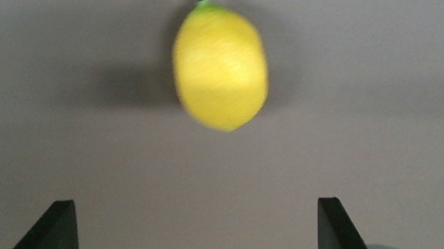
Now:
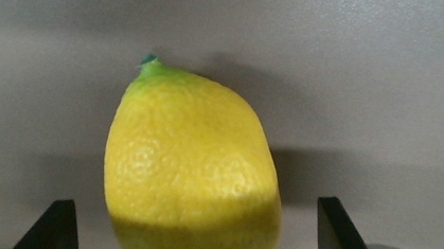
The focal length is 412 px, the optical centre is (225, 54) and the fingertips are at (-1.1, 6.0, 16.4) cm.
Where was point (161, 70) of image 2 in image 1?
[211, 5]
